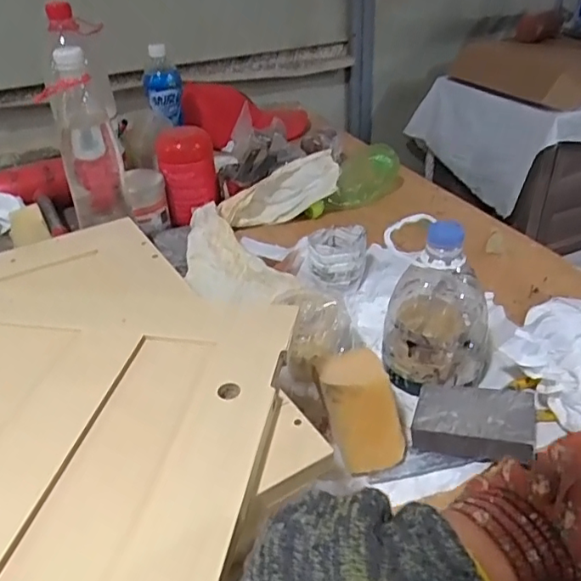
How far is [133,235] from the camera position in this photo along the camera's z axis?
573 millimetres

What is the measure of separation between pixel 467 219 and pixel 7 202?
0.703 m

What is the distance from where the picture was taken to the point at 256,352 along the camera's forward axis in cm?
38.6

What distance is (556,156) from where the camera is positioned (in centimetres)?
119.7

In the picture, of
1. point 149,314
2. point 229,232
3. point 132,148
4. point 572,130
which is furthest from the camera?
point 572,130

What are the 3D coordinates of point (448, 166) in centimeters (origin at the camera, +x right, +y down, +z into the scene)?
(44.3, -34.8, 154.7)

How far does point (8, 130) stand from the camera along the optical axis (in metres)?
1.187

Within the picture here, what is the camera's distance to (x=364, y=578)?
0.201m

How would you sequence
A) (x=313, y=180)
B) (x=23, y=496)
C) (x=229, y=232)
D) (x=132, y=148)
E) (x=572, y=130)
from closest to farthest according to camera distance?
(x=23, y=496), (x=229, y=232), (x=313, y=180), (x=132, y=148), (x=572, y=130)

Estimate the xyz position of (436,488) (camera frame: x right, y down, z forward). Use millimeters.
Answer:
(123, 167, 464)

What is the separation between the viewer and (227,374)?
368 mm

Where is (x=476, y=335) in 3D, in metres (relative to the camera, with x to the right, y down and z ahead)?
(0.184, 0.045, 0.547)

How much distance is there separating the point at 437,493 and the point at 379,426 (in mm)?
74

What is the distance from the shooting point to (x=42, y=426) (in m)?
0.347

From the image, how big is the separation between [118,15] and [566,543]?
4.521ft

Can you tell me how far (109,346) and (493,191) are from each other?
120.7 centimetres

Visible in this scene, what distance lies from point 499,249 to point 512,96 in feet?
2.263

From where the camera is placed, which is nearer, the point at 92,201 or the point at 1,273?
the point at 1,273

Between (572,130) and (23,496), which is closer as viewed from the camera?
(23,496)

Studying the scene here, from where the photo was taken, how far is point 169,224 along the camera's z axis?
0.832 meters

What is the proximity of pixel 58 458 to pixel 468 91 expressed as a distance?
1368 mm

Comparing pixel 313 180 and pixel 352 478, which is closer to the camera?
pixel 352 478

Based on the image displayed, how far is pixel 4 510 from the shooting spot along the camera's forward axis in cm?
29.4
